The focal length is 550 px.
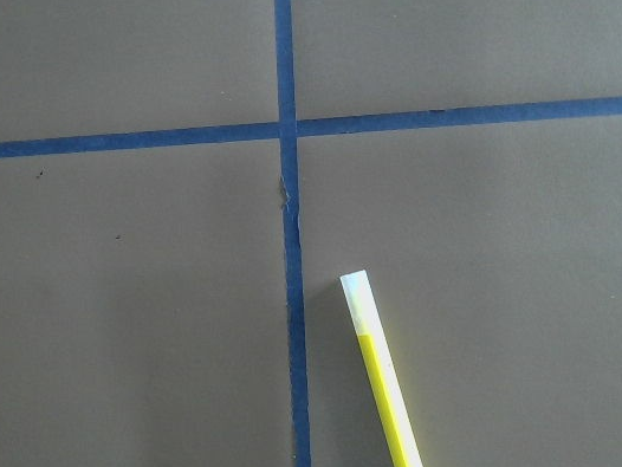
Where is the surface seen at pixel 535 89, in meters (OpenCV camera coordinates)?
(0.131, -0.084, 0.328)

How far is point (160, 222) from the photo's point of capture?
13.25 inches

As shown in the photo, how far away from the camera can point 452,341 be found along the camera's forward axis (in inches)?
12.79

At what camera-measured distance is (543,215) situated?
0.325 metres

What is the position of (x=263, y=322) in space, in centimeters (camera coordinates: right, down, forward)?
(-2.9, 5.4, 33.1)

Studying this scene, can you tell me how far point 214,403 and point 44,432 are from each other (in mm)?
112

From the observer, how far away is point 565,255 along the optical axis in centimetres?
32.3

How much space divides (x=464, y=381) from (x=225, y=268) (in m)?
0.157

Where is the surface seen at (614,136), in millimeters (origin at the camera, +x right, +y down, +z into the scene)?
(175, -56, 324)

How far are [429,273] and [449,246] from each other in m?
0.020

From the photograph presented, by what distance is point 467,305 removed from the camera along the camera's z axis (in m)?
0.325

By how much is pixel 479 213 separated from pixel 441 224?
23 millimetres

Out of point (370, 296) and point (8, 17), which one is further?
point (8, 17)

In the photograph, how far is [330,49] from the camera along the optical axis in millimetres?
334

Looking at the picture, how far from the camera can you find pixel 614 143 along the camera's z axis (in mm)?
324

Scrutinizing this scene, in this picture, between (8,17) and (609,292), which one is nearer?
(609,292)

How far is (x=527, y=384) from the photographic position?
322mm

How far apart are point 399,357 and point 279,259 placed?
0.092m

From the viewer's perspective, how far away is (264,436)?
32.9cm
